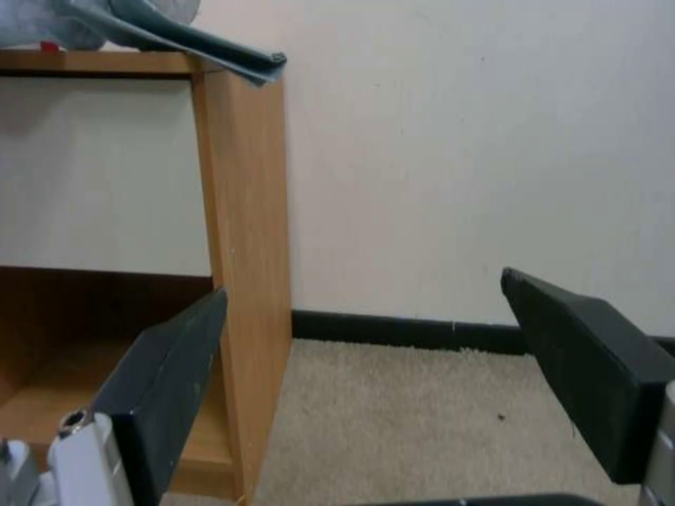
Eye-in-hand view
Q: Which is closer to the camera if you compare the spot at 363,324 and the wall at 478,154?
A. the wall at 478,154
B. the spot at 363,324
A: A.
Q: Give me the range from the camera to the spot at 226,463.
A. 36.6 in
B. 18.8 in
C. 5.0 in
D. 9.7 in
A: B.
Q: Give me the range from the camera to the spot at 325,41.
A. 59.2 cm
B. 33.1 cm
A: A.
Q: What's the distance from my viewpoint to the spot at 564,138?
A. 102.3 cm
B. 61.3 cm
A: B.
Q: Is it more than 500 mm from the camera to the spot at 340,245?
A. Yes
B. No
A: A.
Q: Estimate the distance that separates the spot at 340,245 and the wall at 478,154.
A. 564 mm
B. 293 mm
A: B.
